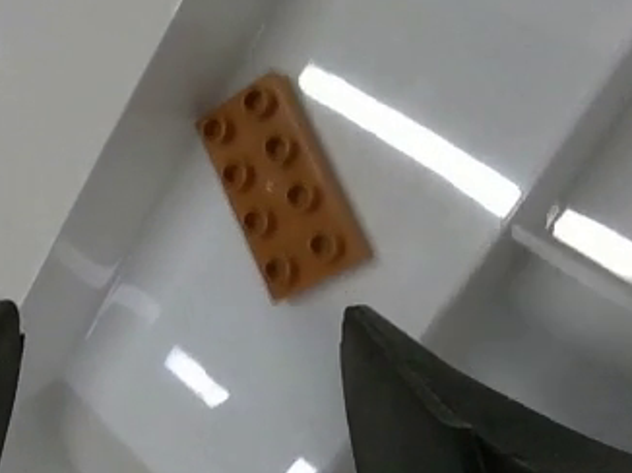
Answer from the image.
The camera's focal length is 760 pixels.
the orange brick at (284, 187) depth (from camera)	22cm
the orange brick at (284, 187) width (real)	3cm
